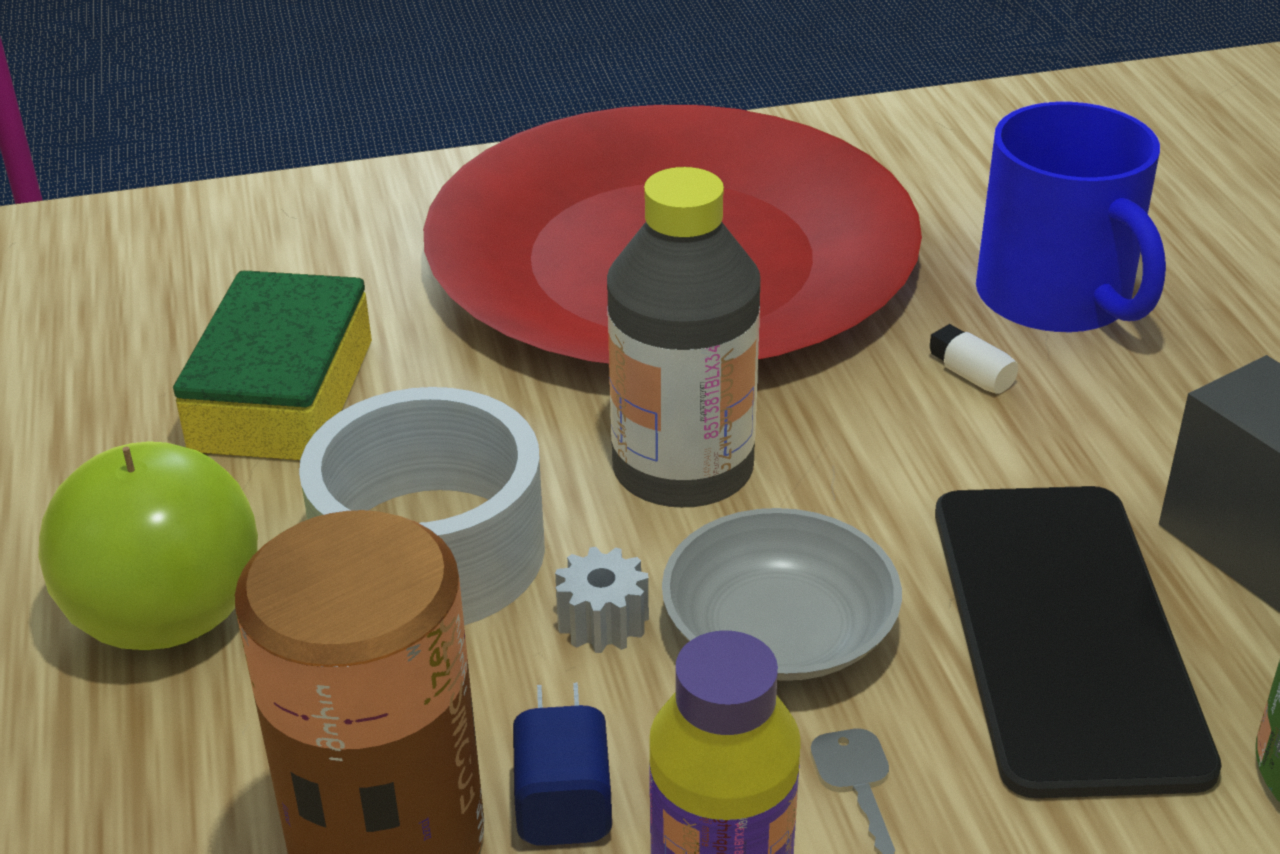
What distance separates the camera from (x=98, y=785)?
613 mm

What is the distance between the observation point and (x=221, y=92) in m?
2.51

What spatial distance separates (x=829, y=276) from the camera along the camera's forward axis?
2.781 ft

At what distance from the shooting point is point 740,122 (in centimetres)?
94.5

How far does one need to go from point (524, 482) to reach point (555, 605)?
0.05m

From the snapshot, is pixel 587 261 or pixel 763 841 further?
pixel 587 261

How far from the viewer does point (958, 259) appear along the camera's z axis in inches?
34.34

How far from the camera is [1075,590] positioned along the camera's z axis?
0.67 meters

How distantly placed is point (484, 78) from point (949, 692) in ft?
6.60

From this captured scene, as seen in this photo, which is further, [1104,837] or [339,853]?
[1104,837]

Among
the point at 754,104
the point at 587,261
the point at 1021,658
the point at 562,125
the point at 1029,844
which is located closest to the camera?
the point at 1029,844

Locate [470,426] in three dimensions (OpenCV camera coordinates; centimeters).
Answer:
(-6.9, 0.0, 71.1)

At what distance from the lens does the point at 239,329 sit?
0.77 metres

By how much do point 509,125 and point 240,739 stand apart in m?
1.87

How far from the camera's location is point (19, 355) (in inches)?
32.18

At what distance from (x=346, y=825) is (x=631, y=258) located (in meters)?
0.25

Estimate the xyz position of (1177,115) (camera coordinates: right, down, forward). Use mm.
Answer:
(303, -176, 987)

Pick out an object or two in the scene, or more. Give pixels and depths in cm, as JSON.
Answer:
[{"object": "key", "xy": [855, 774], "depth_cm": 60.8}]
